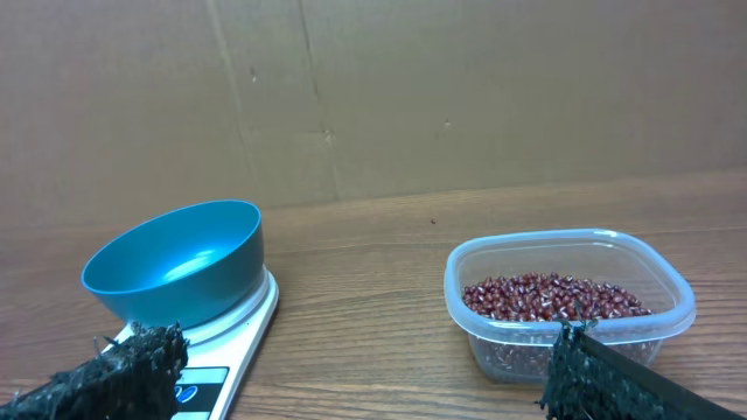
Starting from the middle of the photo, should the arm slide left or right to avoid the blue bowl at (188, 245)?
Right.

Which way must the camera pan, left or right, for the blue bowl at (188, 245) to arrive at the middle of the frame?
Left.

